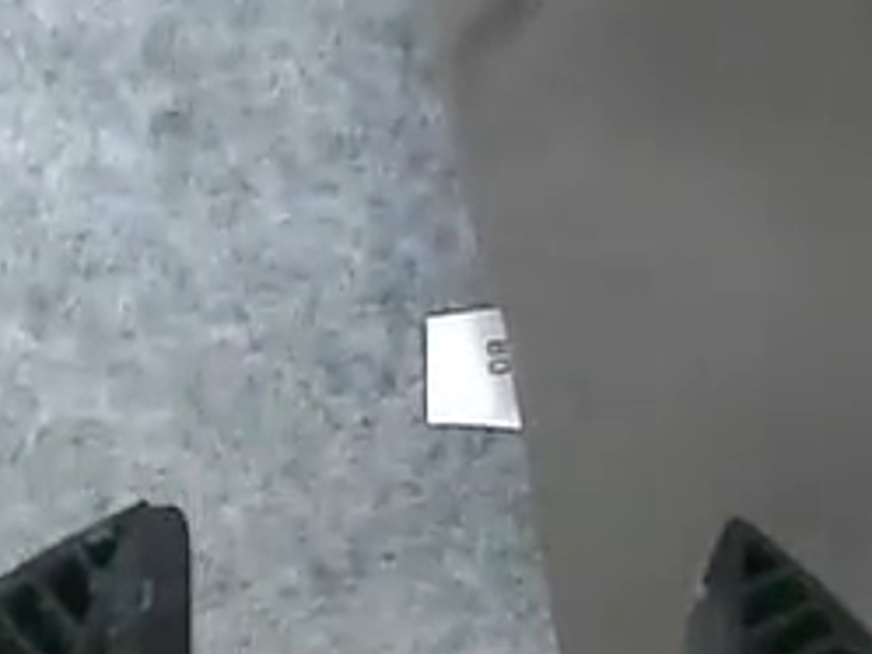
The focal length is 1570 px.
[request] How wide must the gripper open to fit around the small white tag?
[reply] 1.1 centimeters
